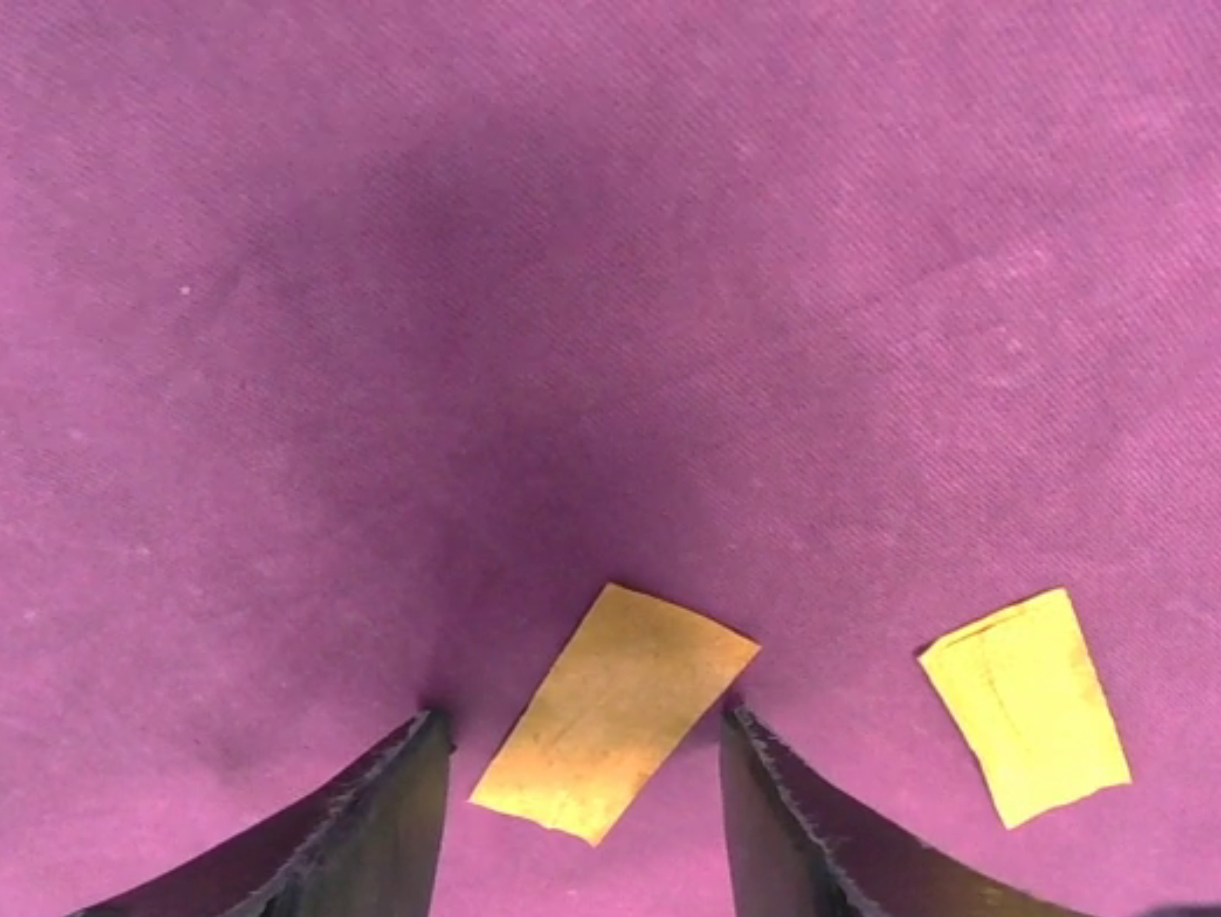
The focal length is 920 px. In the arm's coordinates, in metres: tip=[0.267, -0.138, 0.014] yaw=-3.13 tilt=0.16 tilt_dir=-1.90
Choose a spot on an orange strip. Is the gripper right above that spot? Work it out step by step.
Orange strip: at (616, 709)
Spot straight below the gripper: (586, 719)
Gap right in the image ≈ 0.004 m
Gap up in the image ≈ 0.003 m
Image right, in the arm's axes = (cos(yaw), sin(yaw)) = (cos(-3.13), sin(-3.13)) = (-1.000, -0.012)
Image up, in the arm's axes = (-sin(yaw), cos(yaw)) = (0.012, -1.000)
Move = gap right × image right + gap up × image up = 0.004 × (-1.000, -0.012) + 0.003 × (0.012, -1.000) = (-0.004, -0.003) m
New position = tip + move = (0.267, -0.138) + (-0.004, -0.003) = (0.263, -0.141) m
Distance to move = √((-0.004)² + (-0.003)²) = 0.005 m
Lined up (within 0.02 m)? 0.005 < 0.02, so yes
